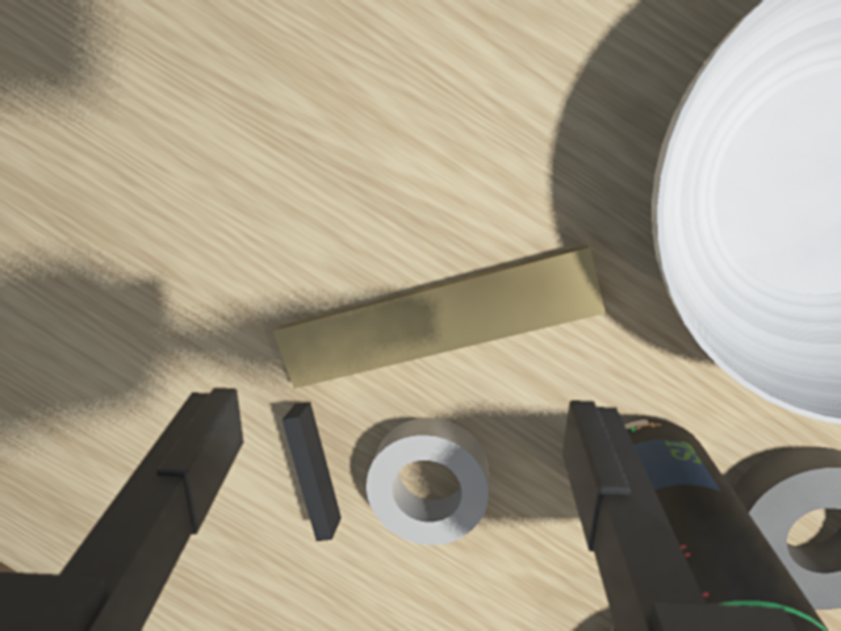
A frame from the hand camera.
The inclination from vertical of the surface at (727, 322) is 39 degrees.
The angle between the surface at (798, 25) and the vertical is 41 degrees.
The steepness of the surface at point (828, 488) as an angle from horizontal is 0 degrees.
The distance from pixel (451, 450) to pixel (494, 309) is 7 cm.
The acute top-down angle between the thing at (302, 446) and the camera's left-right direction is 78 degrees.
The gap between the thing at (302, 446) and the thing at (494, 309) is 1 cm.
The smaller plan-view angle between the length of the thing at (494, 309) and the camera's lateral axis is 17 degrees.
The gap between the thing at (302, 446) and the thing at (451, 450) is 2 cm.
